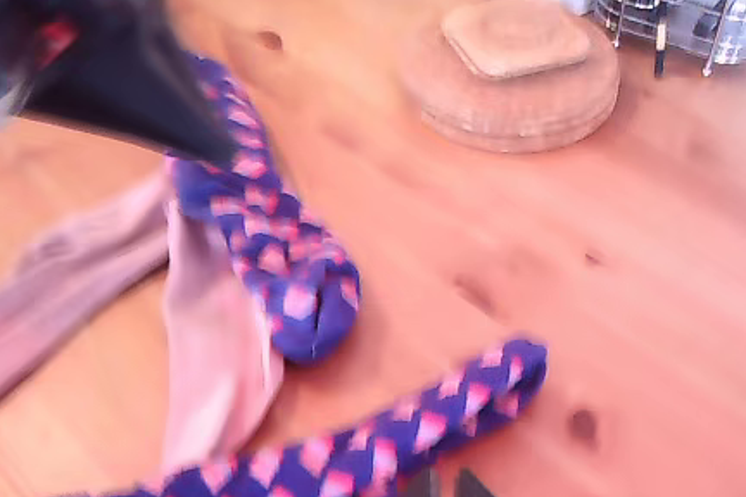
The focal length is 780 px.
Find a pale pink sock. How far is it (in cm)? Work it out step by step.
Pixel: (223, 361)
Opposite edges: (167, 337), (268, 338)
Size in pixels = sqrt((268 - 167)^2 + (338 - 337)^2) = 101 px
Real size ≈ 5.9 cm
Distance = focal length * real size / size in pixels = 780 * 5.9 / 101 = 45.6 cm
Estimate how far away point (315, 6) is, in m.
0.757
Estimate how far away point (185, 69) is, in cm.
26.7
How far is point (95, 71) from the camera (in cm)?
25.0
